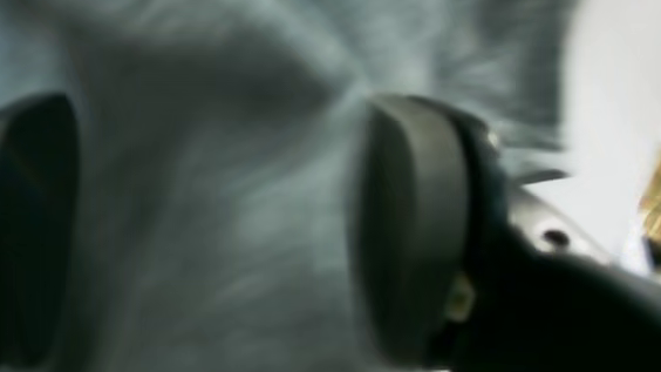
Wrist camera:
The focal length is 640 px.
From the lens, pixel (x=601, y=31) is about 26 centimeters away.
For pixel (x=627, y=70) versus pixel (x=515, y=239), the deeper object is pixel (x=627, y=70).
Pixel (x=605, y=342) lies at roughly 7 centimeters from the camera.
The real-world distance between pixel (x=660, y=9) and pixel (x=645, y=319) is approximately 24 centimeters.
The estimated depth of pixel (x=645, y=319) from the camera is 7 centimeters.
